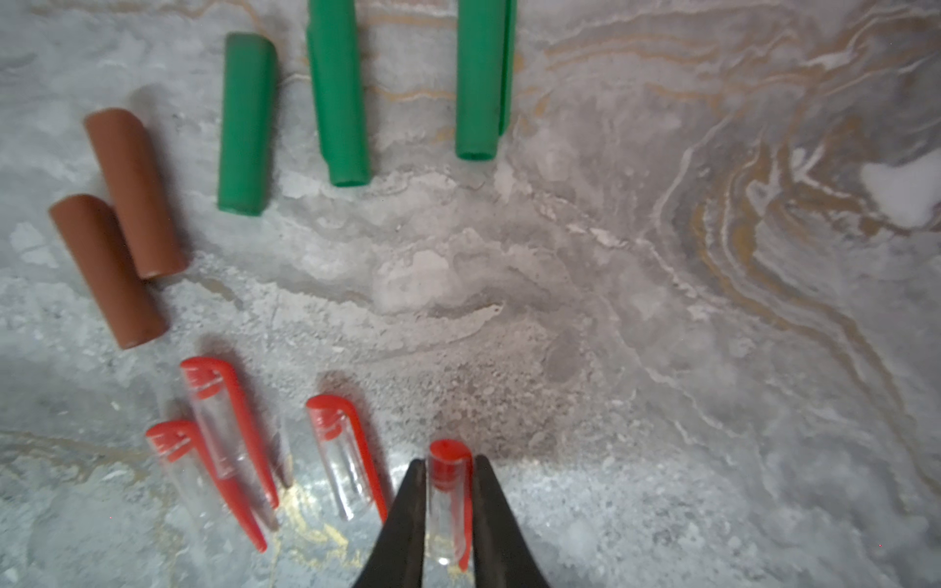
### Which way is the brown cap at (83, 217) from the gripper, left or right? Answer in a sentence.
In the photo, the brown cap at (83, 217) is found to the left of the gripper.

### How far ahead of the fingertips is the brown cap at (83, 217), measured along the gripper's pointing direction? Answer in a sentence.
For the fingertips to be even with the brown cap at (83, 217), the arm must advance 0.031 m.

